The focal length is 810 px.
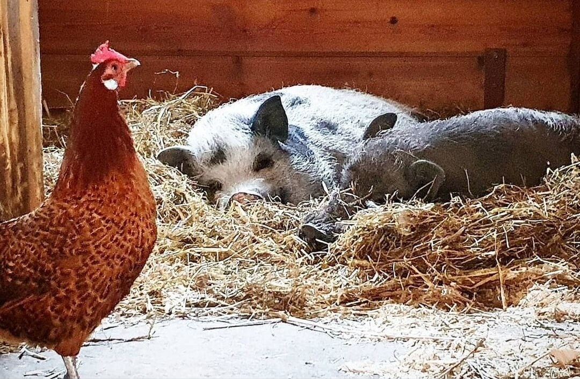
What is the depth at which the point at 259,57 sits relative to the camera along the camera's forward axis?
5.16 m

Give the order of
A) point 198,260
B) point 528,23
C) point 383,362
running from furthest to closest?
1. point 528,23
2. point 198,260
3. point 383,362

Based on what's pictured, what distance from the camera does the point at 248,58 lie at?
203 inches

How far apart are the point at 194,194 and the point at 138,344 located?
1.63 metres

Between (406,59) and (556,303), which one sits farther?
(406,59)

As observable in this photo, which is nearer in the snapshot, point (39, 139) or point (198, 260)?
point (39, 139)

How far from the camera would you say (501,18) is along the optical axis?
5031 mm

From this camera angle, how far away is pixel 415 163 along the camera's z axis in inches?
142

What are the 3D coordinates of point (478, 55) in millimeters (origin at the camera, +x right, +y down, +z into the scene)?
(1182, -841, 5070)

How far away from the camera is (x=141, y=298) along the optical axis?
291cm

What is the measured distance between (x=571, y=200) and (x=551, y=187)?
234 millimetres

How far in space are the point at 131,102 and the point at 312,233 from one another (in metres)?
2.07

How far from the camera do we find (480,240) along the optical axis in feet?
10.6

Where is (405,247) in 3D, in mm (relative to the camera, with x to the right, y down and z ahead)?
(467, 234, 3266)

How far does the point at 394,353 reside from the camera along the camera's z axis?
2.47 m

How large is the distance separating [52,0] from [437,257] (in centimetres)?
322

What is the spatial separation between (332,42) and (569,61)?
1.48m

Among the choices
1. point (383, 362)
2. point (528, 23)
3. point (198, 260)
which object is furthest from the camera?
point (528, 23)

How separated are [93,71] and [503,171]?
2284mm

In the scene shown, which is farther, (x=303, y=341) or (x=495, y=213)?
(x=495, y=213)

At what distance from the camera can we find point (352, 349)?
2506mm

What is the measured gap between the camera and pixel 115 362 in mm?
2414

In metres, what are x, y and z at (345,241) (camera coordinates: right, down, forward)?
(0.23, 0.21, 3.33)
